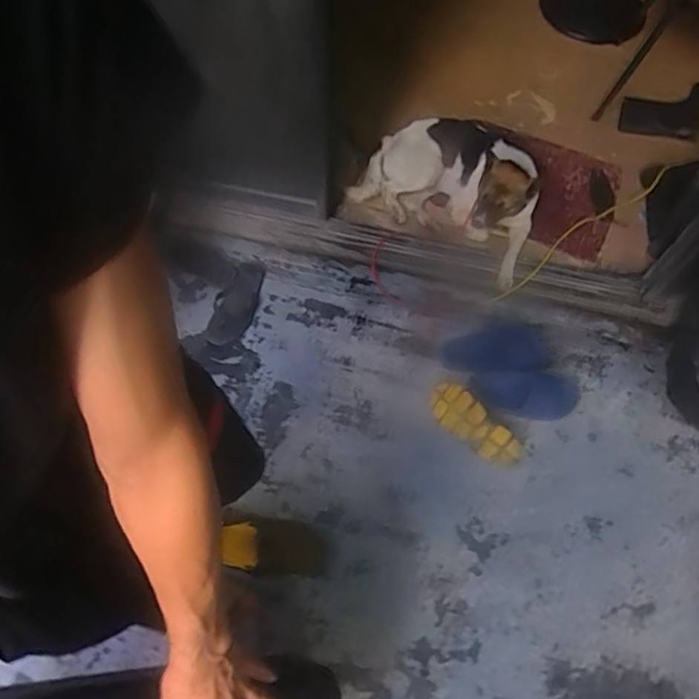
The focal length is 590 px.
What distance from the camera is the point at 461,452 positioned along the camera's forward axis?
1545mm

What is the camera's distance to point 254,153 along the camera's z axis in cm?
181.7

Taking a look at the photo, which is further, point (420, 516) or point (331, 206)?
point (331, 206)

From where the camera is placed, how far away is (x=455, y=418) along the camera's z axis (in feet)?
5.143

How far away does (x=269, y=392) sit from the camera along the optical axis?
1.631 metres

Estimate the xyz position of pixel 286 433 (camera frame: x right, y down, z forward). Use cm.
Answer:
(-16.9, 22.8, 158.9)

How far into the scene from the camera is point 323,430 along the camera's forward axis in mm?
1596

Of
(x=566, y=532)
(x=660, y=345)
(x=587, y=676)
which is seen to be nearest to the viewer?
(x=587, y=676)

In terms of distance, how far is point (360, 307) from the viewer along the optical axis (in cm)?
175.7

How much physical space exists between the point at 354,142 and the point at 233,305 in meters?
0.660

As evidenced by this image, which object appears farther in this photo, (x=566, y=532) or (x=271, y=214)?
(x=271, y=214)

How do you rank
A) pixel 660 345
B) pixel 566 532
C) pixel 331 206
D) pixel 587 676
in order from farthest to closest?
pixel 331 206 > pixel 660 345 > pixel 566 532 > pixel 587 676

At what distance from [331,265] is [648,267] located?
0.946 m

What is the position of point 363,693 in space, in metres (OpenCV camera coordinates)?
(0.031, 0.765, 1.308)

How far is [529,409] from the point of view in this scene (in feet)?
5.450

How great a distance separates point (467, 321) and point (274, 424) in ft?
2.143

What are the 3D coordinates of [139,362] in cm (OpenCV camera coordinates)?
(-12.0, 0.7, 33.6)

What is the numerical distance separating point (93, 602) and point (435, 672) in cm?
103.1

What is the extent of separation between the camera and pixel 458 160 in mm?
1748

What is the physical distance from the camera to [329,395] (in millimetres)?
1637

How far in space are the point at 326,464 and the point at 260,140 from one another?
1.006 m

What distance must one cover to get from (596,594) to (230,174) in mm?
1547

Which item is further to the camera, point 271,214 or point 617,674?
point 271,214
